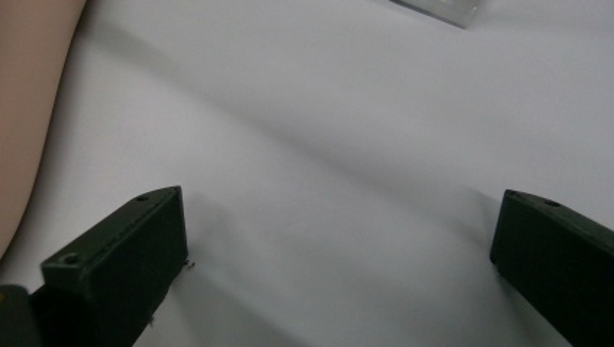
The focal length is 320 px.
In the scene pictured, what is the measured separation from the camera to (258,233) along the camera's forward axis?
0.105 metres

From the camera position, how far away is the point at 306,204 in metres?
0.109

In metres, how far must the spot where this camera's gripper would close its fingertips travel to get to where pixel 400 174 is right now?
0.026

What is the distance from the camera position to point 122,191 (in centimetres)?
11.1

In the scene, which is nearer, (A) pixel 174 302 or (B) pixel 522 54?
(A) pixel 174 302

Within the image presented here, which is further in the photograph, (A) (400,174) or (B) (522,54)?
(B) (522,54)

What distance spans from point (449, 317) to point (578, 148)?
0.083 m

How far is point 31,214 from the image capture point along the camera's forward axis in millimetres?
108

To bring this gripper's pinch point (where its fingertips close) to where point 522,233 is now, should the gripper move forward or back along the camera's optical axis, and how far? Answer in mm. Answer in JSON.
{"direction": "back", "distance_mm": 38}

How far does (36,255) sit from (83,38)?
101 mm

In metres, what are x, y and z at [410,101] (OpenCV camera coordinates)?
(0.042, -0.029, 0.126)

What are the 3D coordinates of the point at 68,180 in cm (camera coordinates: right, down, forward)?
(-8.6, 0.2, 11.3)

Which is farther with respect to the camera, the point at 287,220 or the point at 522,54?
the point at 522,54

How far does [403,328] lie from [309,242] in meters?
0.038

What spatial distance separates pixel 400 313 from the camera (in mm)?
94

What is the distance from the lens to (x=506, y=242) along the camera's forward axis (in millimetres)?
80

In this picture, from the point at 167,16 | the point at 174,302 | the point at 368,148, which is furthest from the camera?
the point at 167,16

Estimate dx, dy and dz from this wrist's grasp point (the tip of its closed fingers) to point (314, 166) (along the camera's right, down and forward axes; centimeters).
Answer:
(-0.6, -0.9, 0.2)

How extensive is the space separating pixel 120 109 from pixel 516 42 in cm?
17.2

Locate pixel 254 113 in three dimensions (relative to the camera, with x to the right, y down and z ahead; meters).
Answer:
(-0.021, -0.024, 0.125)

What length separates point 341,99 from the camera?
12.7 cm

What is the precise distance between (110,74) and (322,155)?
0.321 ft

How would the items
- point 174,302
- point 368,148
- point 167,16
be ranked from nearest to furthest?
point 174,302 → point 368,148 → point 167,16

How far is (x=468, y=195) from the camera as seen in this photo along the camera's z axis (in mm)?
110

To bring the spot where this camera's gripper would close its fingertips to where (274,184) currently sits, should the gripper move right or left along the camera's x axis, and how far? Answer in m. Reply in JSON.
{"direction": "left", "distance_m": 0.020}

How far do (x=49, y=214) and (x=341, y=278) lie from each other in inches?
4.00

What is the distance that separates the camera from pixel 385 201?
0.109m
